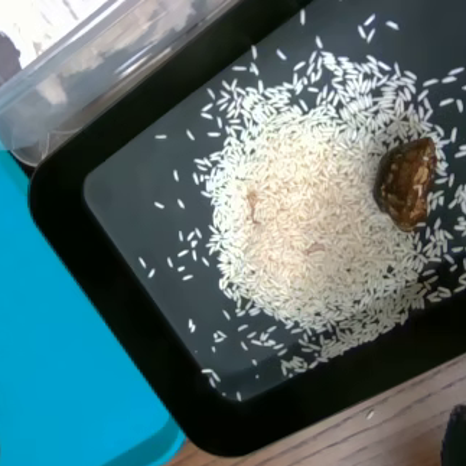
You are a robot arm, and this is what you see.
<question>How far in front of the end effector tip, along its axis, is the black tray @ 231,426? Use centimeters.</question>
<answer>13.8 cm</answer>
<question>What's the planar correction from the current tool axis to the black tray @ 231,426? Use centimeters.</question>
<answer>right 0.8 cm, down 13.4 cm</answer>
